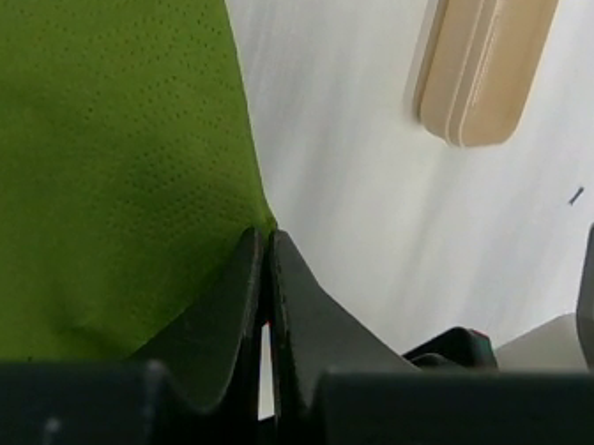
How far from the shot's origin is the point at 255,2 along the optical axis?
0.604 feet

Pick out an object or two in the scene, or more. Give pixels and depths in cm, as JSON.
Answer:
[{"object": "paper napkin", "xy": [82, 126], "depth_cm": 14.0}]

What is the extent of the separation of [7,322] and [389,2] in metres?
0.152

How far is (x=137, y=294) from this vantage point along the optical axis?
5.96 inches

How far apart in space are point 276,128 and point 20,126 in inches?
3.54

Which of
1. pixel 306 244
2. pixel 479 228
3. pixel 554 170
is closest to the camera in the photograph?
pixel 306 244

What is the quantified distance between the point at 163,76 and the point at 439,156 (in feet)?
0.577

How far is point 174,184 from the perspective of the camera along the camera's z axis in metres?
0.144

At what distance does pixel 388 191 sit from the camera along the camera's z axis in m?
0.275

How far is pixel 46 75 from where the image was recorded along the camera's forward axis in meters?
0.135

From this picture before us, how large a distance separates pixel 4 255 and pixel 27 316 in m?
0.015

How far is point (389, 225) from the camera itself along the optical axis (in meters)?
0.287

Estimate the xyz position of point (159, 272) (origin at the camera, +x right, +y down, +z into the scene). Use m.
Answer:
(-0.029, 0.011, 0.150)

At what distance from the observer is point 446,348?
167mm

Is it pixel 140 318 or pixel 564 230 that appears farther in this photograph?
pixel 564 230

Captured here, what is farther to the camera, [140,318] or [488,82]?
[488,82]

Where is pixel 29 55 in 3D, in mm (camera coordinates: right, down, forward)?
(-53, -33, 134)

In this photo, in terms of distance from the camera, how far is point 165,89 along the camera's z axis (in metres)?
0.139
